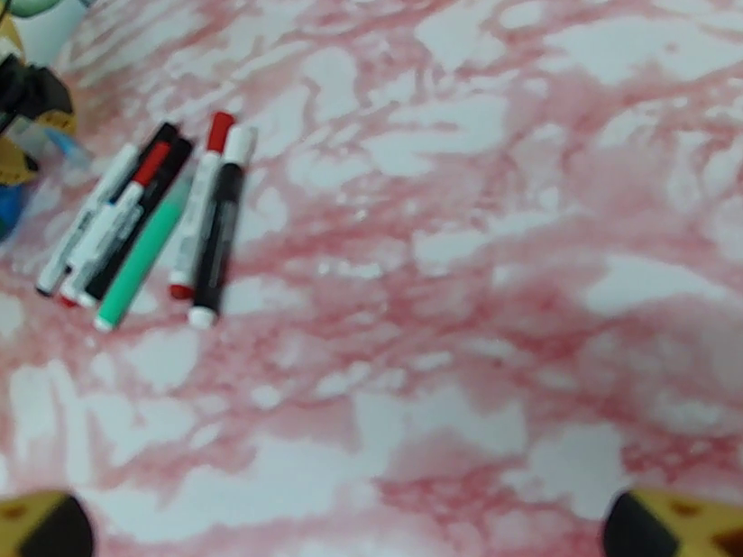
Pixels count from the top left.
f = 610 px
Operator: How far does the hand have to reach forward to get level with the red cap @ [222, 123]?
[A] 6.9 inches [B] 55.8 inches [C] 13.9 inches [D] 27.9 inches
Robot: C
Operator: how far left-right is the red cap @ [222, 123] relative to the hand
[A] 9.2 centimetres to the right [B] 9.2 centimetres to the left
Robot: B
